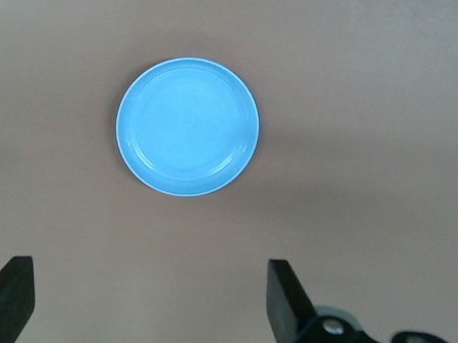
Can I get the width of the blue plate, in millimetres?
About 197 mm

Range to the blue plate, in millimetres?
About 563 mm

